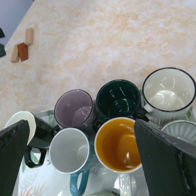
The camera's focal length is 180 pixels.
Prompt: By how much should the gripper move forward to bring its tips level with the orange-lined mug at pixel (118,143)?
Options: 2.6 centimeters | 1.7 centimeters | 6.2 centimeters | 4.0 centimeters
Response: 6.2 centimeters

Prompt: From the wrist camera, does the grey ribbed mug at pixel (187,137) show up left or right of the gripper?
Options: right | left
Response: right

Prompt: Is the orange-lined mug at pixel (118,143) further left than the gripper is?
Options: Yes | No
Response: No

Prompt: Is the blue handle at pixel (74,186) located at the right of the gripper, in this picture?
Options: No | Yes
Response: No

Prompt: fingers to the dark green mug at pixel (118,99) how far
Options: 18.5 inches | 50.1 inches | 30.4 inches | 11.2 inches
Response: 11.2 inches

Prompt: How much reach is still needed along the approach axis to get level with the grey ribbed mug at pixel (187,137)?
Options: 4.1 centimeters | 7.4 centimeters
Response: 7.4 centimeters

